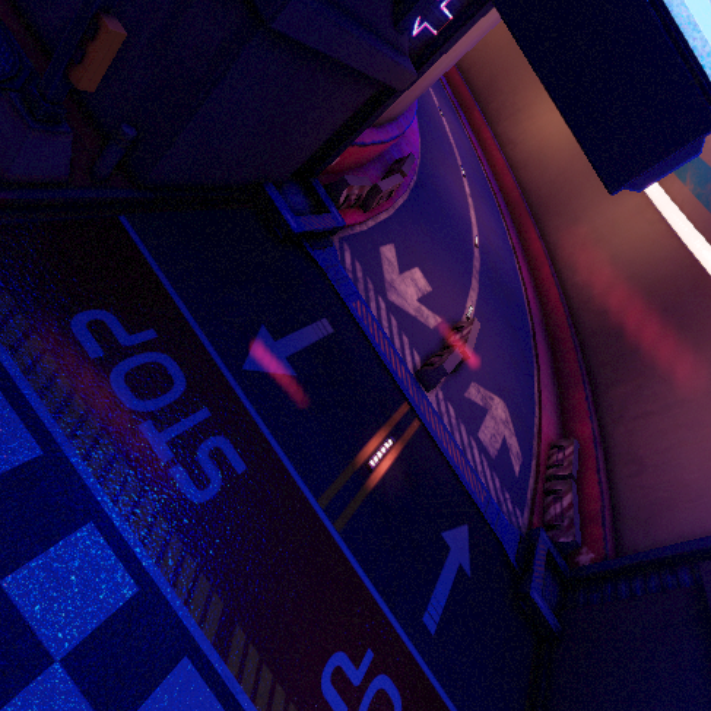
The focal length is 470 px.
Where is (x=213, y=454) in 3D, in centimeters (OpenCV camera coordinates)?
(-199, 141, 677)

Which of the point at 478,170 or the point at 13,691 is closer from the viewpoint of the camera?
the point at 13,691

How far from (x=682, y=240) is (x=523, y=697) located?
77.6ft

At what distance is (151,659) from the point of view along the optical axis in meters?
5.07

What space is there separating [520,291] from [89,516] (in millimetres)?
24289

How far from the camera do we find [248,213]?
10144 millimetres

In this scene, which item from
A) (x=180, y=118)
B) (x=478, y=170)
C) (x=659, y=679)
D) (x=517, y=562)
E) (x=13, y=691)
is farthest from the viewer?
(x=478, y=170)

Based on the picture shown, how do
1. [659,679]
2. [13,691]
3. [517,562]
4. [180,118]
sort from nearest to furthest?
[13,691] < [180,118] < [659,679] < [517,562]

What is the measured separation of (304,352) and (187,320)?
8.04 feet

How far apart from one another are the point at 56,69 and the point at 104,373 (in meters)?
3.61

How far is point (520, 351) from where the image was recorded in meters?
20.3

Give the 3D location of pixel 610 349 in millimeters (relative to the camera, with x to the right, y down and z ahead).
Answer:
(12277, -276, 21687)

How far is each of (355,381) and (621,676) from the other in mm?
7793

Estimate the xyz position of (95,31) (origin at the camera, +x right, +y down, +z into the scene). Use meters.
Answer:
(-2.80, -3.52, 5.25)

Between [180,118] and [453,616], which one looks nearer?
[180,118]

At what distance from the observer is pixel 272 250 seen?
10137 millimetres

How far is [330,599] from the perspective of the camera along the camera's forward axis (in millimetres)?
7037

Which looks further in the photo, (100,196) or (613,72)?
(100,196)

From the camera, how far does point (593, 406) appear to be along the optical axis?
19.5 meters

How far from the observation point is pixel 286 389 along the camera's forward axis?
8473 mm

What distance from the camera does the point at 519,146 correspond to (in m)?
36.4

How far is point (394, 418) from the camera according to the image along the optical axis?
1056cm

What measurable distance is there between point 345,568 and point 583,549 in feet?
29.8
